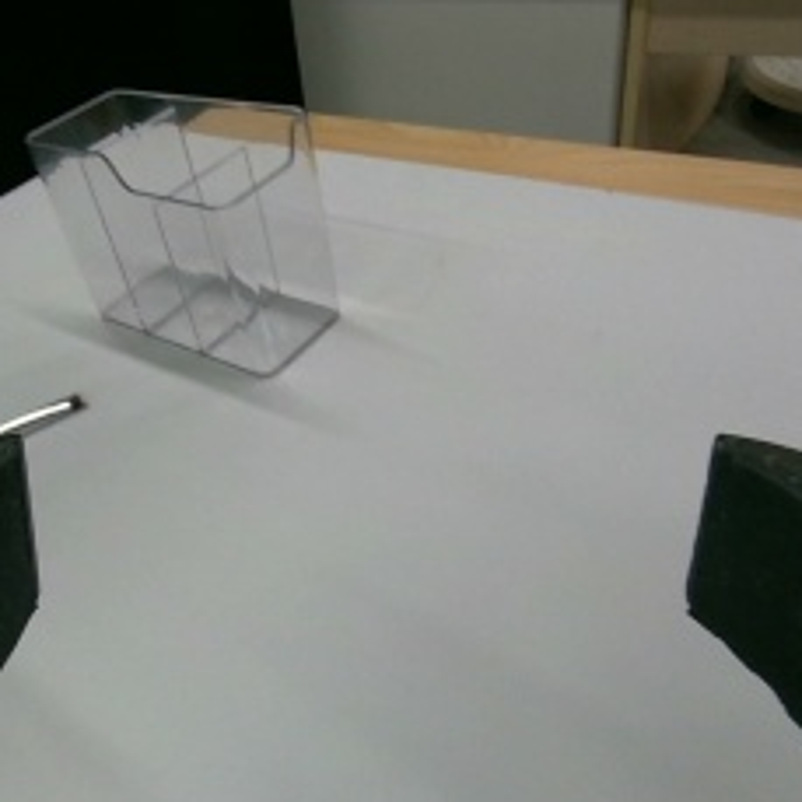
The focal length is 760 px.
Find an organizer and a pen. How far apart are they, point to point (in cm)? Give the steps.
Organizer: pixel (194, 278), depth ≈ 32.9 cm
Pen: pixel (40, 418), depth ≈ 35.4 cm
Gap across the image ≈ 9.6 cm
Depth gap = 35.4 − 32.9 = 2.5 cm
Straight-line distance = √(gap across the image² + depth gap²) = √(9.6² + 2.5²) = 9.9 cm
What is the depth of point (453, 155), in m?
0.526
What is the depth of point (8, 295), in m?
0.453
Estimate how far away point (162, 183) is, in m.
0.372
